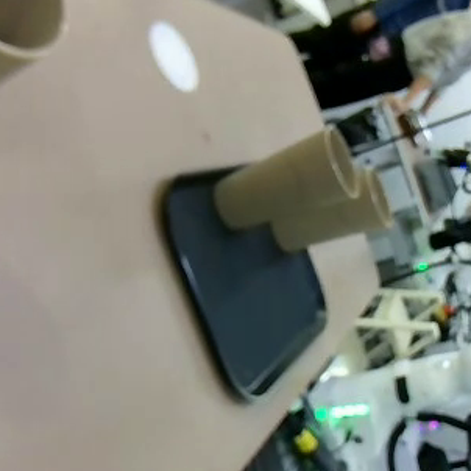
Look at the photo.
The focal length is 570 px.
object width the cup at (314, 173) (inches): 2.8
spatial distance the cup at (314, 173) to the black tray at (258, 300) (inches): 7.1
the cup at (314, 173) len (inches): 6.8
